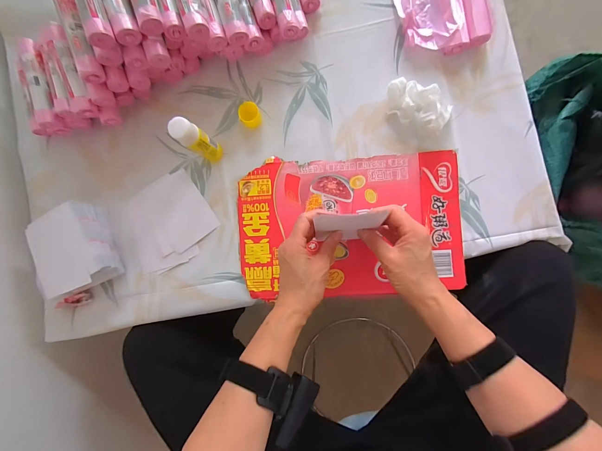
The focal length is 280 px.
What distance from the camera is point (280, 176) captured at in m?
0.42

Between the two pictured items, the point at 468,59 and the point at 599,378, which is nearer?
the point at 468,59

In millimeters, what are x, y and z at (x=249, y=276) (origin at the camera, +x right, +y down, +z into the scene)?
(-78, 77, 426)

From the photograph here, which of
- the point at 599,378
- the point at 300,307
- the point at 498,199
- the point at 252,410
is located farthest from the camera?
the point at 599,378

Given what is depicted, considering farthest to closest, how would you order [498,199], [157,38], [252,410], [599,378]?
[599,378], [498,199], [157,38], [252,410]

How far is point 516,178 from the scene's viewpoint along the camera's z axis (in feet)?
1.28

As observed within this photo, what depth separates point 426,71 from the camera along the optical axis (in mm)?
402

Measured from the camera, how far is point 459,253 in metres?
0.40

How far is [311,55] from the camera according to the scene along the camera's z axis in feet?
1.39

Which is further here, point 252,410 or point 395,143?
point 395,143

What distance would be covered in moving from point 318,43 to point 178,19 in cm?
19.3

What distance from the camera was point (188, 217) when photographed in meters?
0.44

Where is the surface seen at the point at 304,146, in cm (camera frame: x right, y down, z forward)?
(0.5, -12.0, 42.7)

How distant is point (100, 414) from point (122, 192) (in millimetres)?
425

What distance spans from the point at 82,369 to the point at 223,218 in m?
0.40

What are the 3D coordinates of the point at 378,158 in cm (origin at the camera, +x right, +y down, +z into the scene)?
(11.3, -9.7, 40.9)

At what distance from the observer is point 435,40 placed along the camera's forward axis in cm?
39.4

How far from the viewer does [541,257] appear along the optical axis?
1.225 feet

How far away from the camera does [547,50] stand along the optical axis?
781 millimetres

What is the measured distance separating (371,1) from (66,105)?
454mm

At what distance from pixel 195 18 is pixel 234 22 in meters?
0.05

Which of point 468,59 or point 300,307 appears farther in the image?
point 468,59

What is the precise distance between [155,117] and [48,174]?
202 mm
